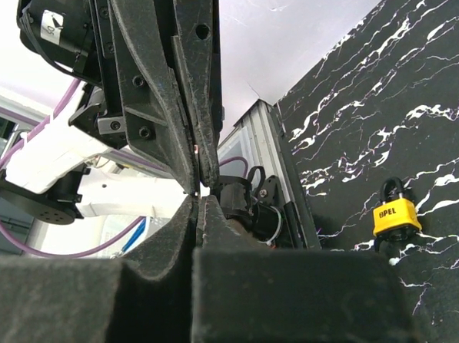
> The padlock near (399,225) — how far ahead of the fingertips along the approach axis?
To be level with the padlock near (399,225), the gripper must still advance 3.9 in.
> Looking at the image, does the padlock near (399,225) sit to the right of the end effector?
Yes.
